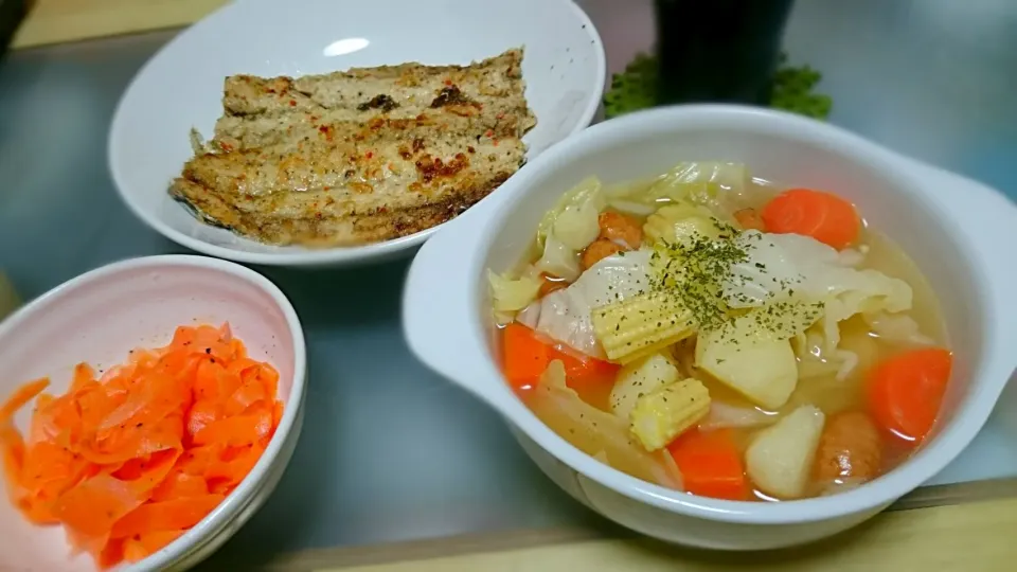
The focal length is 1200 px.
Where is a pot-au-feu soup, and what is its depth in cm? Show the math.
Location: (724, 335)
Edge pixels: (492, 287), (946, 379)
Span in the image = sqrt((946 - 492)^2 + (379 - 287)^2) = 463 px
Physical span: about 14.2 cm
Depth = focal length * physical span / span in the image = 1200 * 14.2 / 463 = 36.8 cm
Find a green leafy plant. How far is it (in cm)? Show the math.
Location: (782, 94)
Edge pixels: (608, 88), (828, 96)
Span in the image = sqrt((828 - 608)^2 + (96 - 88)^2) = 220 px
Physical span: about 8.9 cm
Depth = focal length * physical span / span in the image = 1200 * 8.9 / 220 = 48.5 cm
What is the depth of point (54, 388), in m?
0.41
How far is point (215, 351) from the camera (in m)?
0.40
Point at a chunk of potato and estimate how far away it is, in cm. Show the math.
Location: (749, 363)
Edge pixels: (699, 336), (795, 387)
Span in the image = sqrt((795 - 699)^2 + (387 - 336)^2) = 109 px
Physical span: about 3.2 cm
Depth = focal length * physical span / span in the image = 1200 * 3.2 / 109 = 35.2 cm
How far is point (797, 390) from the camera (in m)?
0.37
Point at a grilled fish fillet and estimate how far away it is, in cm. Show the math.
Location: (357, 152)
Edge pixels: (170, 190), (532, 117)
Span in the image = sqrt((532 - 170)^2 + (190 - 117)^2) = 369 px
Physical span: about 14.2 cm
Depth = focal length * physical span / span in the image = 1200 * 14.2 / 369 = 46.2 cm
